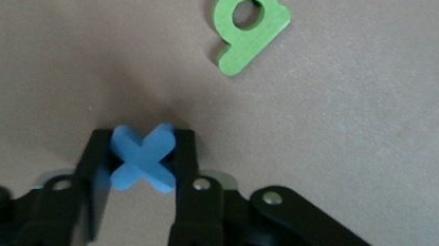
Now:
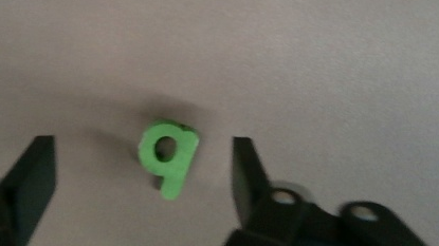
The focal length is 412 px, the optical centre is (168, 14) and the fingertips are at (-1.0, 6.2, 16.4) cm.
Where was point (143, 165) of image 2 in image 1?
[214, 21]
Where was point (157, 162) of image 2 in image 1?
[231, 24]
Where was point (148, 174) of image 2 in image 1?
[212, 36]
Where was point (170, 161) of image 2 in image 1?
[247, 30]
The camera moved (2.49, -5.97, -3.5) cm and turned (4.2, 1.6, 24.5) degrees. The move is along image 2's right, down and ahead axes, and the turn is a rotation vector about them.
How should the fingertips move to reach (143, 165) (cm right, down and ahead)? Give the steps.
Match in image 1: (214, 21)
Lens distortion: small
Corrected for the turn = (214, 21) rotated by (-4.2, -1.6, -24.5) degrees = (208, 33)
Parallax in y = 33 - 165 = -132 px
Pixels from centre = 33 - 14 = 19 px
Depth = (focal length * move down - pixels from centre * move ahead) / parallax = (412 * (-5.97) - 19 * (-3.5)) / (-132) = (-2459.64 - (-66.5)) / (-132) = -2393.14 / (-132) = 18.1 cm
Right of the camera = (x - centre x) * depth / focal length = (143 - 168) * 18.1 / 412 = -1.1 cm
Down from the camera = (y - centre y) * depth / focal length = (165 - 14) * 18.1 / 412 = 6.6 cm
From the fingertips = (right, down, depth) - fingertips = (-1.1, 6.6, 18.1) - (-1.0, 6.2, 16.4) = (-0.1, 0.4, 1.7) cm
Between the fingers? no
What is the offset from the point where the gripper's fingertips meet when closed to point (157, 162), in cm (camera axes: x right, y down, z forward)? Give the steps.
Match in image 1: (231, 24)
Lens distortion: small
Corrected for the turn = (231, 24) rotated by (-4.2, -1.6, -24.5) degrees = (225, 29)
Parallax in y = 29 - 162 = -133 px
Pixels from centre = 29 - 14 = 15 px
Depth = (focal length * move down - pixels from centre * move ahead) / parallax = (412 * (-5.97) - 15 * (-3.5)) / (-133) = (-2459.64 - (-52.5)) / (-133) = -2407.14 / (-133) = 18.1 cm
Right of the camera = (x - centre x) * depth / focal length = (157 - 168) * 18.1 / 412 = -0.5 cm
Down from the camera = (y - centre y) * depth / focal length = (162 - 14) * 18.1 / 412 = 6.5 cm
From the fingertips = (right, down, depth) - fingertips = (-0.5, 6.5, 18.1) - (-1.0, 6.2, 16.4) = (0.5, 0.3, 1.7) cm
Between the fingers? no
